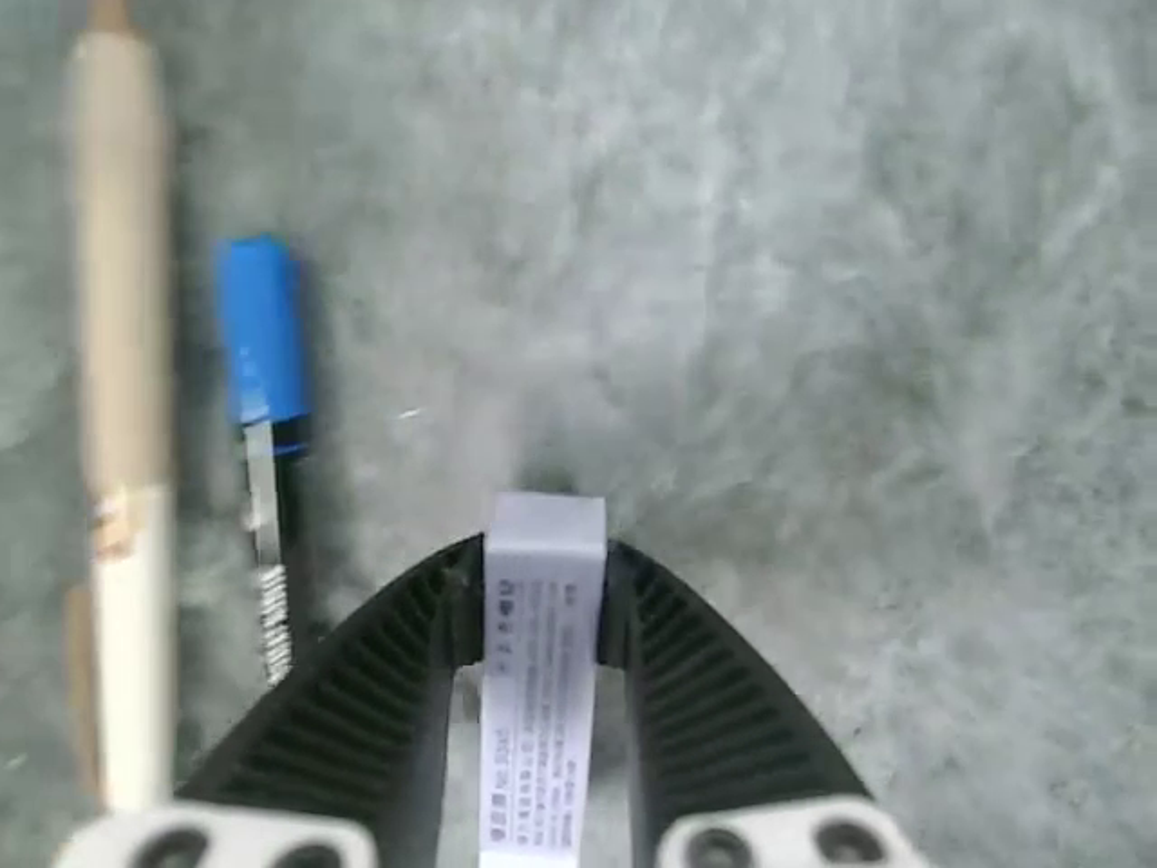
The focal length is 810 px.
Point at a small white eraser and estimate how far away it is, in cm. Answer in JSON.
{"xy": [537, 697], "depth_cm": 12.3}
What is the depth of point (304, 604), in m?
0.134
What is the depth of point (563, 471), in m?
0.130
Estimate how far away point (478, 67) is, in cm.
11.2
